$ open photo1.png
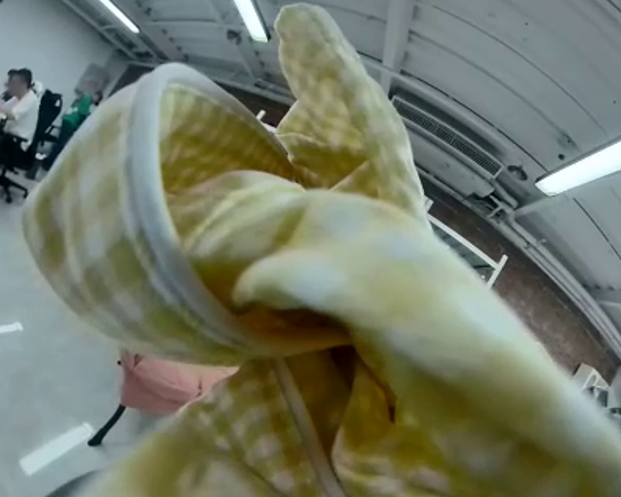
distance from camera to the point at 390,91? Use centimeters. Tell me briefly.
It's about 218 centimetres away.

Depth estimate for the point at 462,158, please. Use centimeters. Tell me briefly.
Roughly 212 centimetres from the viewpoint.

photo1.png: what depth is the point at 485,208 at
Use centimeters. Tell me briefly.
Close to 248 centimetres.

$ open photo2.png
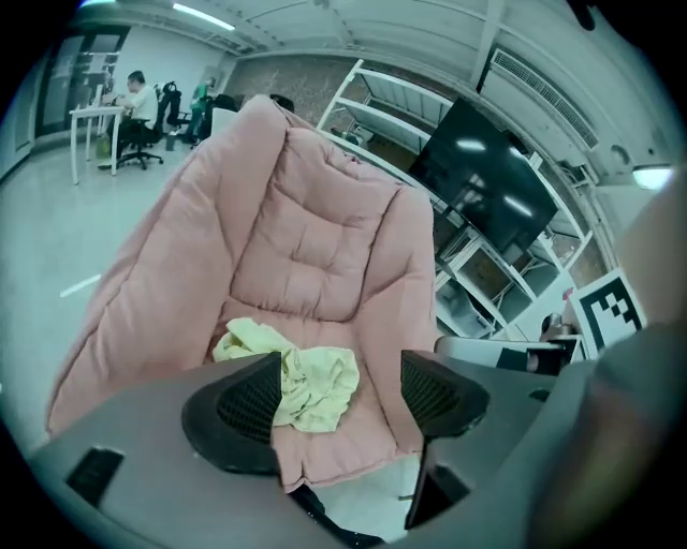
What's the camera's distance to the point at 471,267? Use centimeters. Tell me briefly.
Roughly 182 centimetres.

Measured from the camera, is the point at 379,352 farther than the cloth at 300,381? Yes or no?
Yes.

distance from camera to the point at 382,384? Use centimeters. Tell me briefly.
31 centimetres, roughly.

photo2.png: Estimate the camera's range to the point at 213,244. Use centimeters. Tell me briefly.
It's about 23 centimetres away.

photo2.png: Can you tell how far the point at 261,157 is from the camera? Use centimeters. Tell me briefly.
Around 29 centimetres.

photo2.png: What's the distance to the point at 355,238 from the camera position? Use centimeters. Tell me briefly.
It's roughly 47 centimetres from the lens.

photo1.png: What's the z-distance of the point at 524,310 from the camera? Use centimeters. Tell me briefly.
233 centimetres.

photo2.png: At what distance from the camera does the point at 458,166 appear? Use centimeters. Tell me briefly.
About 88 centimetres.

